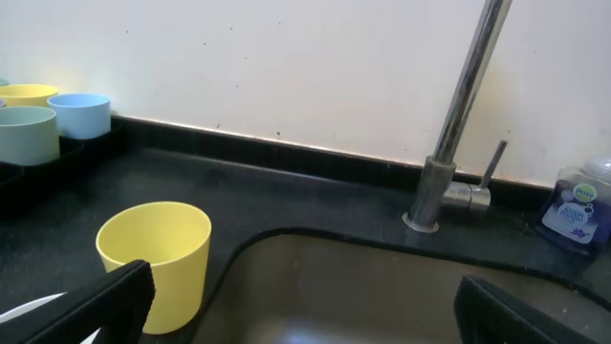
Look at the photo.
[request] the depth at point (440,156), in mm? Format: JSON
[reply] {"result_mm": 383}
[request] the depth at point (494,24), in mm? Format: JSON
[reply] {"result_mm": 318}
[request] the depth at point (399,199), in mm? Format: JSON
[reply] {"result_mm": 478}
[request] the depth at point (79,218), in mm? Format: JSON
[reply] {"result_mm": 345}
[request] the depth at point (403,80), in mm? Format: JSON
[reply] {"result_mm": 455}
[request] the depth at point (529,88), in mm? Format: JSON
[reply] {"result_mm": 442}
